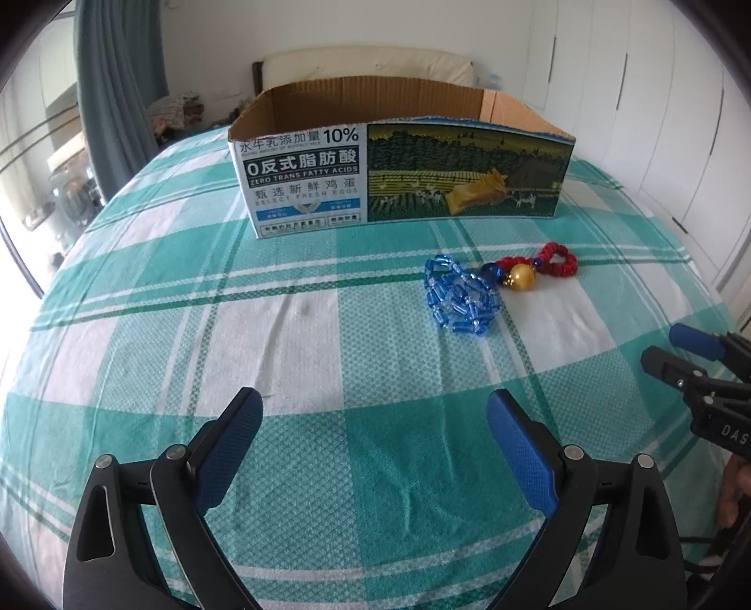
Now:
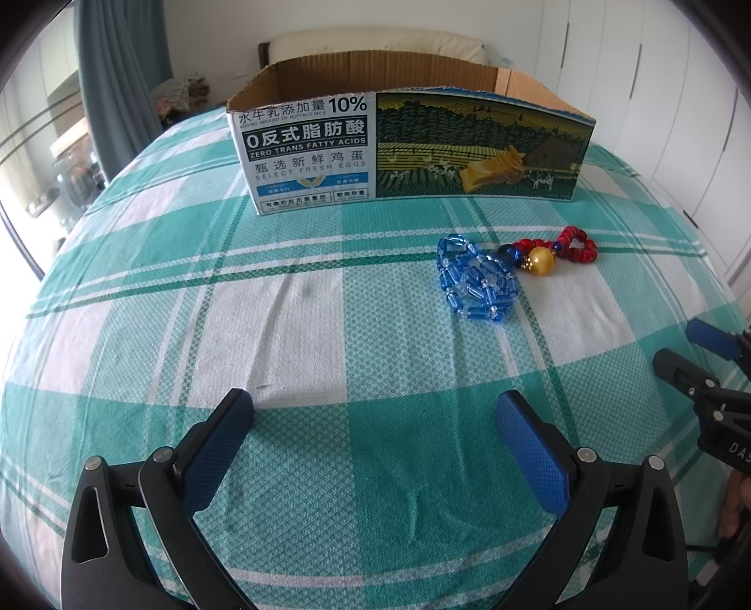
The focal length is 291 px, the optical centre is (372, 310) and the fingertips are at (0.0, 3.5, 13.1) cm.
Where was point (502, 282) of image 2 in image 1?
[485, 298]
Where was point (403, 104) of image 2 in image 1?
[392, 134]
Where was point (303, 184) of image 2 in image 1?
[300, 210]
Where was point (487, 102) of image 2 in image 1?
[470, 129]
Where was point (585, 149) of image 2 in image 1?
[565, 167]
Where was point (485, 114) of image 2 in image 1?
[468, 141]
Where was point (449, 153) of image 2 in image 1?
[436, 178]
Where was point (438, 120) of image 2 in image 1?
[424, 148]
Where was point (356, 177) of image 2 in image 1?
[349, 203]
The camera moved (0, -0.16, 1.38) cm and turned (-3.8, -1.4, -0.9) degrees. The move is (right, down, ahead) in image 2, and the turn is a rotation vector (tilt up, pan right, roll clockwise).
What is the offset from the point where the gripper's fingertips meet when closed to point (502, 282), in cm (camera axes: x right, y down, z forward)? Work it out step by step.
Match in image 1: (485, 298)
Lens distortion: small
Corrected for the turn = (485, 298) rotated by (3.8, 1.4, 0.9) degrees = (494, 280)
Shift in x = 494 - 502 = -8 px, too small to triangulate
Estimated depth ≈ 14.2 cm
Right of the camera ≈ 6.9 cm
Down from the camera ≈ -1.5 cm
From the fingertips = (right, down, depth) - fingertips = (6.9, -1.5, 14.2) - (0.0, 3.5, 13.1) = (6.9, -5.0, 1.1) cm
Between the fingers? no
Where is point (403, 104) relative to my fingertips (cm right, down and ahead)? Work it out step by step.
Match in image 1: (392, 134)
Lens distortion: too large to triangulate
Estimated depth ≈ 13.8 cm
Right of the camera ≈ 1.8 cm
Down from the camera ≈ -12.1 cm
From the fingertips = (right, down, depth) - fingertips = (1.8, -12.1, 13.8) - (0.0, 3.5, 13.1) = (1.8, -15.6, 0.7) cm
Between the fingers? no
